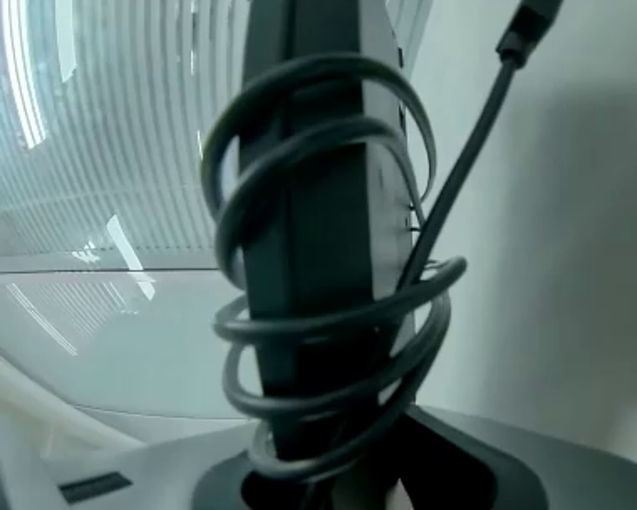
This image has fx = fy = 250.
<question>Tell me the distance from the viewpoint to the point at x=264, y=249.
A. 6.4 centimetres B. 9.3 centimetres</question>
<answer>A</answer>
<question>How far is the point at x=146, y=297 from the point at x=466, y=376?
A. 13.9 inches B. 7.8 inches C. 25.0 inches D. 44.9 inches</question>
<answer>C</answer>
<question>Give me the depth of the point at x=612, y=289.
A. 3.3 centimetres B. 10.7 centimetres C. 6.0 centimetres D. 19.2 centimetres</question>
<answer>C</answer>
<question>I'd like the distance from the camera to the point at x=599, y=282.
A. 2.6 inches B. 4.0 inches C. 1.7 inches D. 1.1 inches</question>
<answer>A</answer>
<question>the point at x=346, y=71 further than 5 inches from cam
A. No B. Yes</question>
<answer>A</answer>
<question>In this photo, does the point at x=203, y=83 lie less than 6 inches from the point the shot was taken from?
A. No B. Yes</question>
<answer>A</answer>
